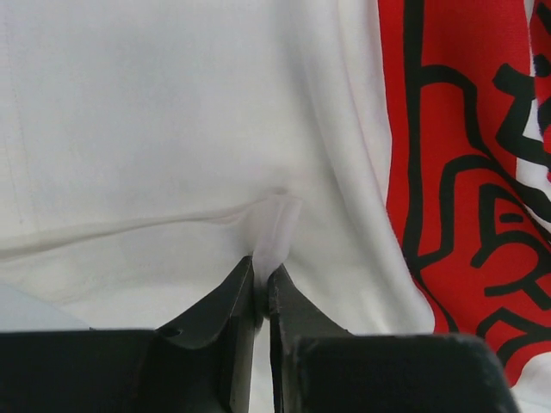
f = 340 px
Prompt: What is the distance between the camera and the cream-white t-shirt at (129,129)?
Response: Estimated at 13.0 centimetres.

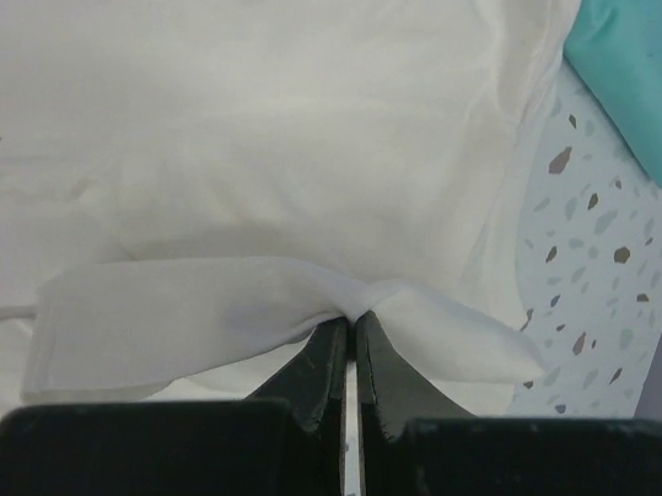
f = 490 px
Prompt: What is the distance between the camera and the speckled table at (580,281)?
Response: Estimated at 36.5 centimetres.

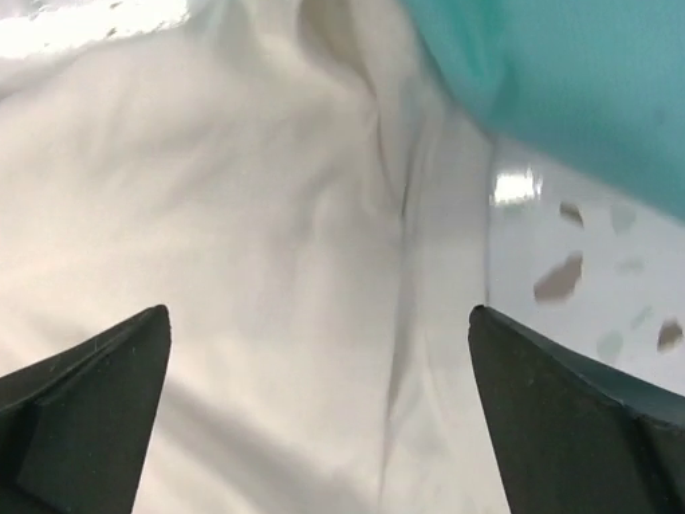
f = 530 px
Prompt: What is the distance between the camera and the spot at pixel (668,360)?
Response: Estimated at 21.0 centimetres.

